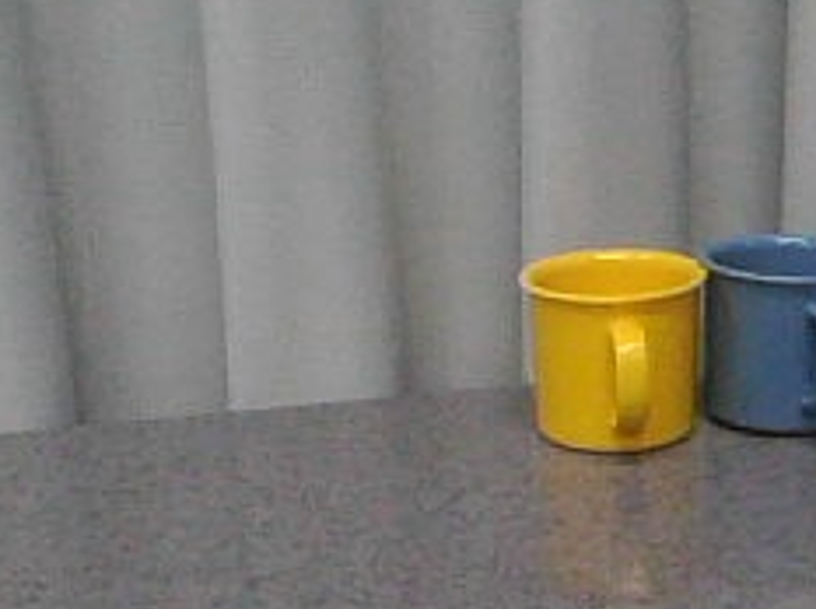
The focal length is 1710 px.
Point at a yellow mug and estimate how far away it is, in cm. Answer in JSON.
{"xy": [611, 309], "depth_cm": 66.6}
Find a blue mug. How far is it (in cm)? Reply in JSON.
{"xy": [789, 299], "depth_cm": 68.0}
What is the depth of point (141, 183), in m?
0.74
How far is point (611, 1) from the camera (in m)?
0.74
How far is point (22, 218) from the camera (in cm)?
72.2
